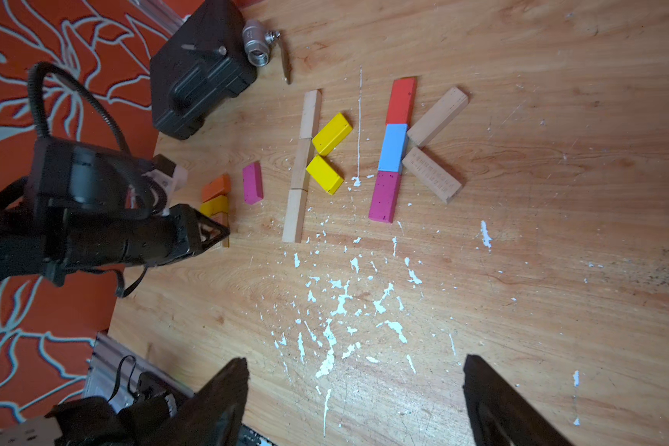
Which direction, left or right, would you tug the pale wood block near 447,107 to get it farther from the middle of the image? -> Right.
When adding a border on one side to centre the pale wood block near 447,107, which side gets the border, left or right? -> Right.
